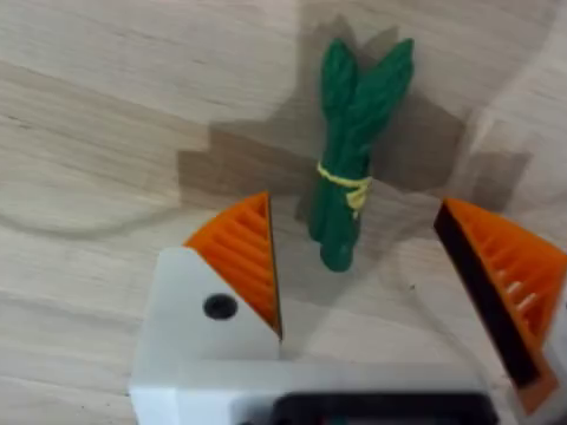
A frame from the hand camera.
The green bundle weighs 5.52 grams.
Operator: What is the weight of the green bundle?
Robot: 5.52 grams
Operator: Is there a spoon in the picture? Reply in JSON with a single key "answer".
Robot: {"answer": "no"}
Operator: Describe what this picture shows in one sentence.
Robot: A gripper with orange fingers is open around a green toy bundle that looks like asparagus tied with a yellow band, lying on a pale wooden surface.
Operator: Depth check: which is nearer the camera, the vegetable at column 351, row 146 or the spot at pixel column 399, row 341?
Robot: the vegetable at column 351, row 146
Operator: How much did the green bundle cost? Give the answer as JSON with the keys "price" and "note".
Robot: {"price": null, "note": "The price can't be told from the photo."}
